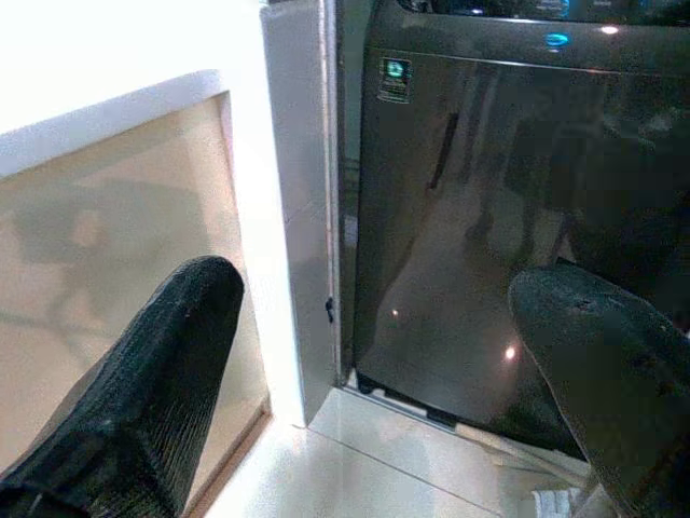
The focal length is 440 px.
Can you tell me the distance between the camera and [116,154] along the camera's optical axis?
45.4 centimetres

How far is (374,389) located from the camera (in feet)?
3.270

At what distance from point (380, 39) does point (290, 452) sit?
32.09 inches

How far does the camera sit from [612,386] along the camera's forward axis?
7.2 cm

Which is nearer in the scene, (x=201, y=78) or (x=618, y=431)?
(x=618, y=431)

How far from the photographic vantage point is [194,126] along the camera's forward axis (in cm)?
53.4

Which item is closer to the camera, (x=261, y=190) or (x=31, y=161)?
(x=31, y=161)

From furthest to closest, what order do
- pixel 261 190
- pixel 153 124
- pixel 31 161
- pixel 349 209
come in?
pixel 349 209, pixel 261 190, pixel 153 124, pixel 31 161

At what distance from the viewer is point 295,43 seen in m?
0.543

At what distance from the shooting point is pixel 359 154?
0.681 meters

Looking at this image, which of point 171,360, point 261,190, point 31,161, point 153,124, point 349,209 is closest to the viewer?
point 171,360

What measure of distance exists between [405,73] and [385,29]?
61mm

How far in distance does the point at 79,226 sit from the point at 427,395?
2.441 ft

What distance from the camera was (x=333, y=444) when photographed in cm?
95.0

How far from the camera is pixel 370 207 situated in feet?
2.389

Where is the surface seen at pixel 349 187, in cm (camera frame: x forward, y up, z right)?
(71.9, 10.8, 0.7)

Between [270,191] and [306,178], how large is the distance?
66 millimetres

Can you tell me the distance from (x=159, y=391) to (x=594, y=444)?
7.4cm

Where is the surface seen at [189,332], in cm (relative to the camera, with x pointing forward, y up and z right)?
(7.3, -1.3, -2.6)

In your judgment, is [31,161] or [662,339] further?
[31,161]

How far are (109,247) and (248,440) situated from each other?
61.4 cm

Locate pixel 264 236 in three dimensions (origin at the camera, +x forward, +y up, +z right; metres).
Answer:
(0.669, 0.025, -0.123)

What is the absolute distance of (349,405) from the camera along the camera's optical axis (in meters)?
1.022
